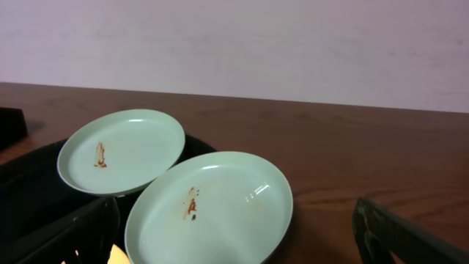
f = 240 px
How far in the gripper's pointing direction does the small tray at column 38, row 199 lie beyond the fingertips, in cm? Tell me briefly.

About 17.8 cm, forward only.

how far left or right do the fingers have to go to be in line with the small tray
[cm] Tell me briefly.

From here, 26.4 cm left.

